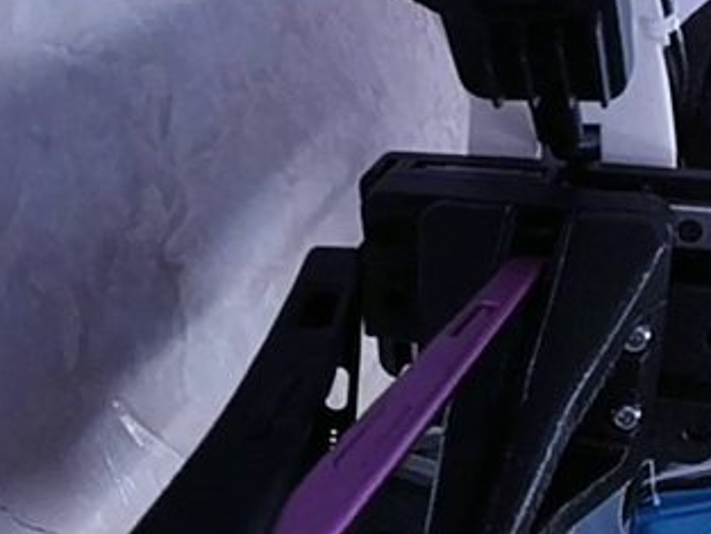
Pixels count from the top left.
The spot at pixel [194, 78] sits 10.9 inches from the camera.
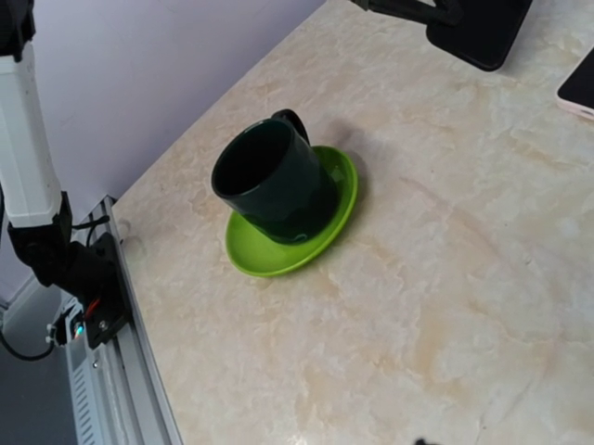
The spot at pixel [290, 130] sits 15.3 inches from the camera.
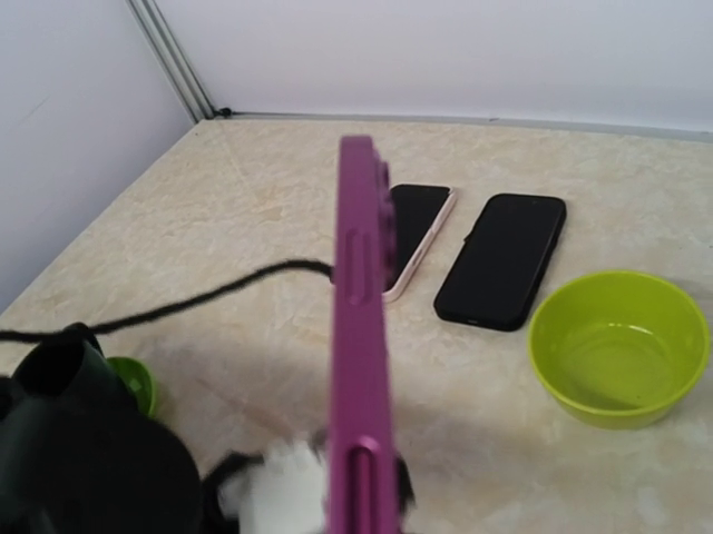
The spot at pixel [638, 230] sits 17.8 inches from the camera.
